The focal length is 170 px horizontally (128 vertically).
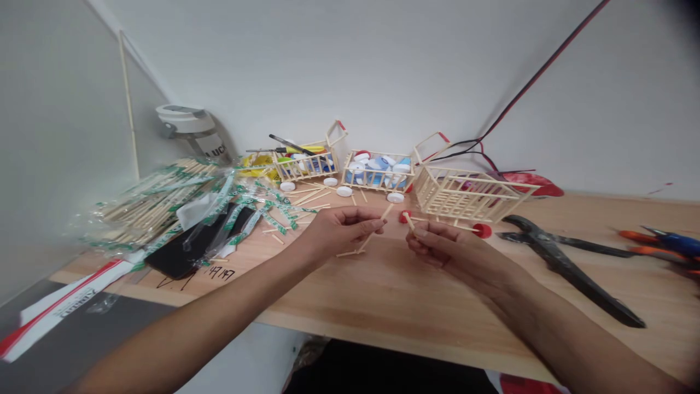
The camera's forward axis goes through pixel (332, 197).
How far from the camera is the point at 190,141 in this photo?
1.256ft

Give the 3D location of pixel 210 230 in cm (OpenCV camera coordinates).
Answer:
(-21.2, 7.7, 30.2)

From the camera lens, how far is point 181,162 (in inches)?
13.98

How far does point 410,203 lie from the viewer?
14.48 inches

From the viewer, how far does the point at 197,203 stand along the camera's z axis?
0.998ft

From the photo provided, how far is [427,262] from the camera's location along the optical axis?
225 mm

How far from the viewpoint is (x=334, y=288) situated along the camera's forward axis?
0.781ft

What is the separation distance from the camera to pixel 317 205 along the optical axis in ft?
1.170

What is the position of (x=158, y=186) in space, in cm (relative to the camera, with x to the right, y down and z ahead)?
(-30.7, -2.5, 30.6)

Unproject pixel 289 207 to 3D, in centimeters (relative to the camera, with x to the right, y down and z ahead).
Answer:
(-8.3, 2.8, 33.9)

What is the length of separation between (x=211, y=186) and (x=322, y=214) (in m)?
0.274

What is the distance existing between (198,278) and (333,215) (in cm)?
23.2

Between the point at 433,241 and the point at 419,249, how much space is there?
3.0 cm

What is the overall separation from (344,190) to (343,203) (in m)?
0.036

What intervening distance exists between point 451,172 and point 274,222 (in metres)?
0.359

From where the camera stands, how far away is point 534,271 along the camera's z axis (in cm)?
26.0

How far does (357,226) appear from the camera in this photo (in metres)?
0.217
